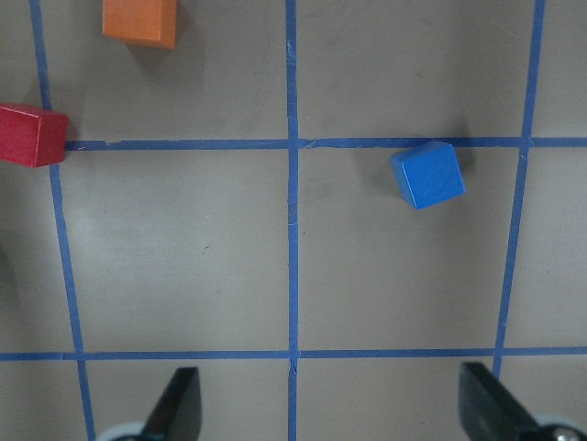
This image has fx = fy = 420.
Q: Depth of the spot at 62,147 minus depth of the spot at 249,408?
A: -3.2 in.
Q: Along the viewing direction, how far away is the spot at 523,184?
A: 17.5 in.
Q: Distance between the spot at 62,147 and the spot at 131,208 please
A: 3.5 in.
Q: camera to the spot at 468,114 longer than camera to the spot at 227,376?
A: No.
